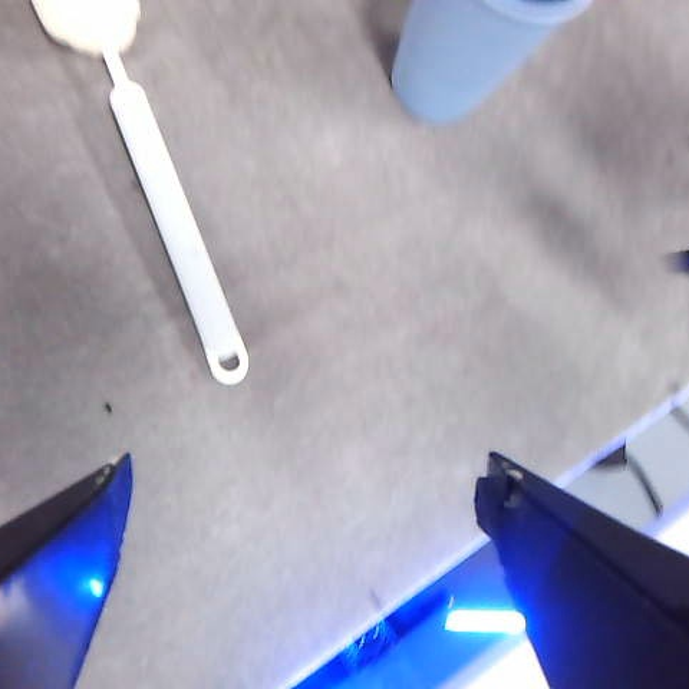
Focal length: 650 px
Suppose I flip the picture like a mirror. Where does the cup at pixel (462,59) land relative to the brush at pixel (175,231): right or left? left
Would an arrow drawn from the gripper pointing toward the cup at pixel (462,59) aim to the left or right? right
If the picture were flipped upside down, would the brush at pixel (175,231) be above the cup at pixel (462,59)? yes
